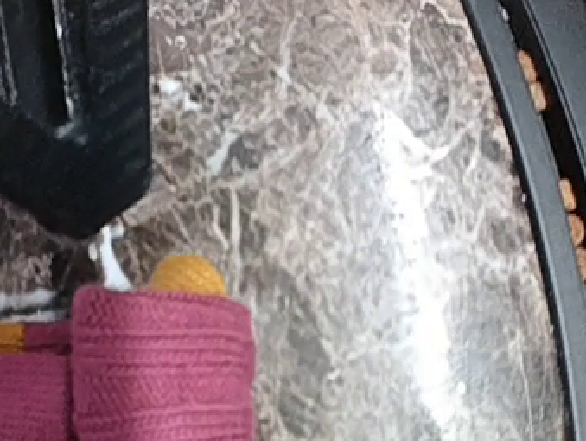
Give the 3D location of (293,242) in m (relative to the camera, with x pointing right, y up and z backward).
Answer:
(0.000, -0.005, -0.129)

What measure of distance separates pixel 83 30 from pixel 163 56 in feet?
0.241

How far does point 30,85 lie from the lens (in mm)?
72

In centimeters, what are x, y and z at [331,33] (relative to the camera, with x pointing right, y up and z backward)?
(1.0, 4.7, -14.5)

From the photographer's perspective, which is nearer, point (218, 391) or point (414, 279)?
point (218, 391)

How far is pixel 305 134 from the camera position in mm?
137

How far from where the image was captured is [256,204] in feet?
0.429

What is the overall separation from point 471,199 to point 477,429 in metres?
0.051

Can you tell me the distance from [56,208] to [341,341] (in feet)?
0.227

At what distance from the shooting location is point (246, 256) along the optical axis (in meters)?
0.127

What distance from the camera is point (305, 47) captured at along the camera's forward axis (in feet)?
0.471

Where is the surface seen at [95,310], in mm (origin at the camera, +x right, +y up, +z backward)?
(-29, -13, -85)

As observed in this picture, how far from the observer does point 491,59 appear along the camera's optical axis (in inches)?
5.76

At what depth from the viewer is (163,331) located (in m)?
0.084

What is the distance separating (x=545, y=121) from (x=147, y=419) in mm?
128

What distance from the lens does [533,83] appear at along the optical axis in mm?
151

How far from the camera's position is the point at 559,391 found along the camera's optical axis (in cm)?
12.3

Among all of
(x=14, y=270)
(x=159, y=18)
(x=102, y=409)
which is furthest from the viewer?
(x=159, y=18)

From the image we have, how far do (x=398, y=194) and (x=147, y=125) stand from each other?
0.069 metres

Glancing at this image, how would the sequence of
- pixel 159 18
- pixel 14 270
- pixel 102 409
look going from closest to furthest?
pixel 102 409 → pixel 14 270 → pixel 159 18

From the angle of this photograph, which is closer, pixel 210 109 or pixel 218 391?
pixel 218 391

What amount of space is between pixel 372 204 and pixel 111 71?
0.073 meters

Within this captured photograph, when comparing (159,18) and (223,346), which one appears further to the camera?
(159,18)
